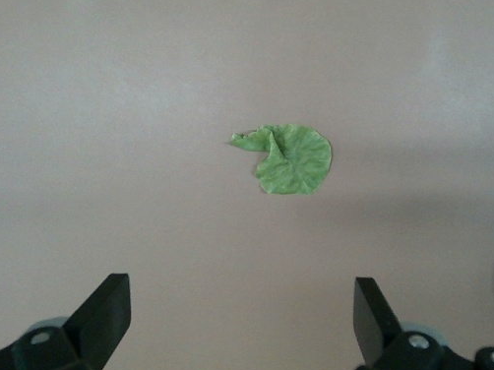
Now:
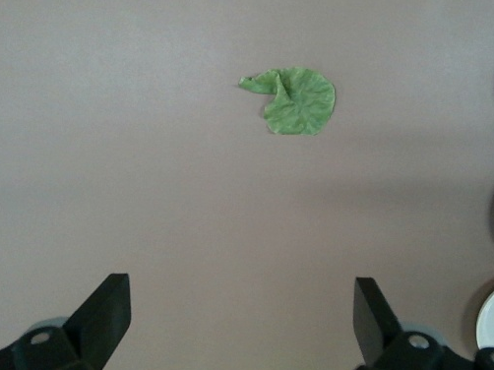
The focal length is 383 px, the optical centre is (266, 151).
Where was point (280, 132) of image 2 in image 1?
[274, 192]
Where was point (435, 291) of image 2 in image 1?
hidden
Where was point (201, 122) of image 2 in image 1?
[189, 181]
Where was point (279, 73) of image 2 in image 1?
[273, 130]
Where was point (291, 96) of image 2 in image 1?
[285, 155]
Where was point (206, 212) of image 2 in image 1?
[194, 276]
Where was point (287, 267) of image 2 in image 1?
[282, 336]
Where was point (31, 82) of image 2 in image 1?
[11, 138]
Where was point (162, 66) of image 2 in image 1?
[150, 122]
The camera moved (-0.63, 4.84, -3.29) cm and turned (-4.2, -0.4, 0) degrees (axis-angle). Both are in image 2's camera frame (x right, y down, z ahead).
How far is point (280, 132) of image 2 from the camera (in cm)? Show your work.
Same point in image 1: (274, 192)
Lens distortion: small
Corrected for the turn = (274, 192) rotated by (4.2, 0.4, 0) degrees = (277, 164)
Disparity in y = 164 - 132 = 32 px
Pixels from centre = 164 - 151 = 13 px
Depth = (focal length * move down - pixels from centre * move ahead) / disparity = (383 * 4.84 - 13 * (-3.29)) / 32 = (1853.72 - (-42.77)) / 32 = 1896.49 / 32 = 59.3 cm
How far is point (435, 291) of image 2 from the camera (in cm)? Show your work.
Same point in image 1: hidden, so can't triangulate
Depth ≈ 63.7 cm
